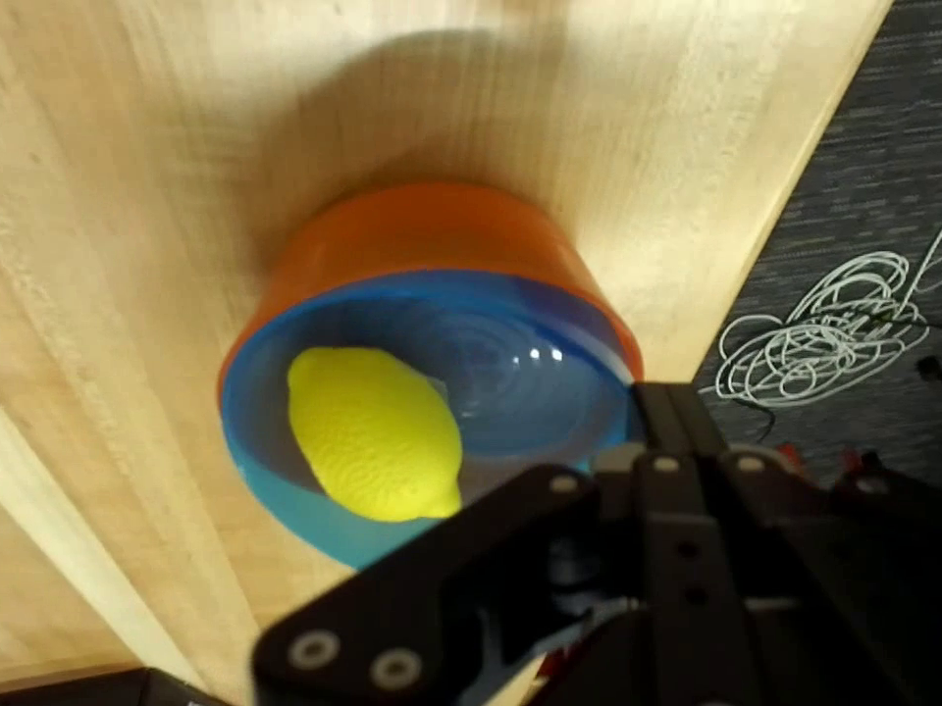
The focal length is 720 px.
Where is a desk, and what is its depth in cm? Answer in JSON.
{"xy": [55, 195], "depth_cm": 19.3}
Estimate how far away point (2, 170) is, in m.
0.186
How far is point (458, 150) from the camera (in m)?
0.196
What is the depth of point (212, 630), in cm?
44.6
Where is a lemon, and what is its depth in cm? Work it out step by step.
Pixel: (376, 432)
Endpoints: (375, 349), (375, 520)
Size in the image = 520 − 349 = 171 px
Actual size ≈ 4.5 cm
Distance from the camera = focal length × actual size / size in the image = 720 × 4.5 / 171 = 18.9 cm
